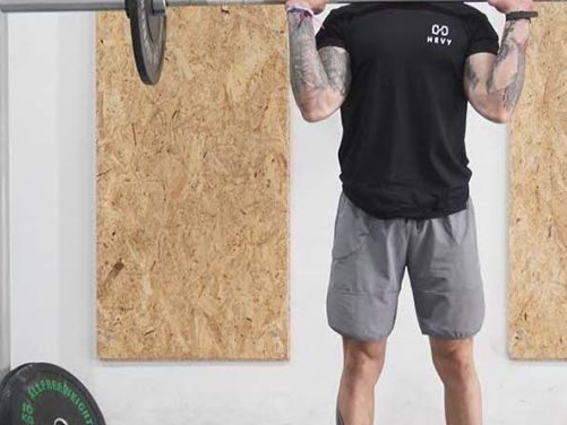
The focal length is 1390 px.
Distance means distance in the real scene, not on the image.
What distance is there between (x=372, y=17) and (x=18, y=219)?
51.5 inches

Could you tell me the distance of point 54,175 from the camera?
3.89 m

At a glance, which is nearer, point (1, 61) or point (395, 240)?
point (395, 240)

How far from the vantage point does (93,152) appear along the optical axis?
12.7 feet

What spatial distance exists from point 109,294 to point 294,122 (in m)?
0.70

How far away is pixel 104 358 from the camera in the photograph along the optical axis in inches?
153

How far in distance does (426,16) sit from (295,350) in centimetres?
116

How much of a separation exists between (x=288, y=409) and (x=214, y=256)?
47 centimetres

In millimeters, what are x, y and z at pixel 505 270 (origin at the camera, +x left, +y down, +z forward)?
(-606, 160, 3777)

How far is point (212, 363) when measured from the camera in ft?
12.7

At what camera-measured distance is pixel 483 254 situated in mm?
3782

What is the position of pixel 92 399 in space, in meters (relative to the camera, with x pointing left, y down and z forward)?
(0.52, 0.51, 3.82)

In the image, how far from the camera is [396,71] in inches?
120

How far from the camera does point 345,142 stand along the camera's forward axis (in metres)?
3.14

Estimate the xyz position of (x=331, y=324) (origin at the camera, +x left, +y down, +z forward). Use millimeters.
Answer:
(-107, 253, 3129)

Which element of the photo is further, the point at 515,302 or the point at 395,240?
the point at 515,302

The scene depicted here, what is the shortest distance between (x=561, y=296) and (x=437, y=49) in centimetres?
101

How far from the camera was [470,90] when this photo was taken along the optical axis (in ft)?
10.1

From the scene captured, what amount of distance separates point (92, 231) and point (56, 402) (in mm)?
489

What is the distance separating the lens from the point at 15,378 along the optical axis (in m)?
3.66

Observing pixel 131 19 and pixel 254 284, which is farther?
pixel 254 284
